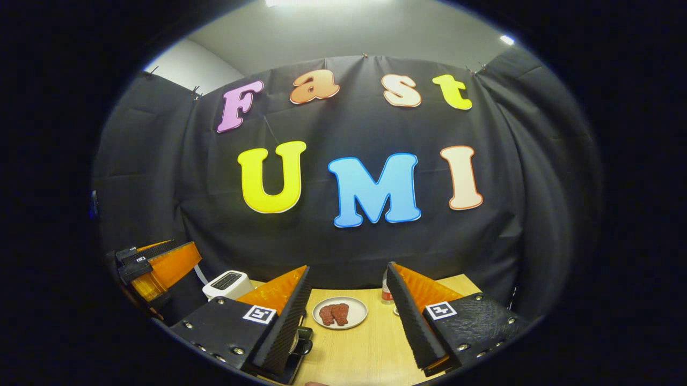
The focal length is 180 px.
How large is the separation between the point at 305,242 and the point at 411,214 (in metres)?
0.46

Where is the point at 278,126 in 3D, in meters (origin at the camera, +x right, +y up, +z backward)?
(-0.292, 0.354, -0.667)

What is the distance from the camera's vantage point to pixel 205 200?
1.963 ft

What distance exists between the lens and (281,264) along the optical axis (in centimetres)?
69.4

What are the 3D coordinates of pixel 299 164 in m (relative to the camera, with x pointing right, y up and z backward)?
(-0.183, 0.150, -0.675)

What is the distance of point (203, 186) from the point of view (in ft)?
1.96

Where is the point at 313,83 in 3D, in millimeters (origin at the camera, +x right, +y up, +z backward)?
(-149, 619, -649)

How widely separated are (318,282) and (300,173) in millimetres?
569

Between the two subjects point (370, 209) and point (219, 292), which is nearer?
point (219, 292)

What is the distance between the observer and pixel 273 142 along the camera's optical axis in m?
0.67

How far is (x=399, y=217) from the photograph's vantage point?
2.162 ft

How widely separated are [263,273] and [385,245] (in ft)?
1.92

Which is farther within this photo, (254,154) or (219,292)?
(254,154)

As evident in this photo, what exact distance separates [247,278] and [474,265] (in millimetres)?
1015

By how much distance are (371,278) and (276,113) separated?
3.122ft

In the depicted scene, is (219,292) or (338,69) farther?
(338,69)

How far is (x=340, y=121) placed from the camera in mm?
654

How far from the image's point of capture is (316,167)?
0.68 meters

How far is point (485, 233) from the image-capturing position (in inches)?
23.01

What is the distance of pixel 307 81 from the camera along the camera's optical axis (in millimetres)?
653

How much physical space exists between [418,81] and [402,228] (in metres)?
0.79
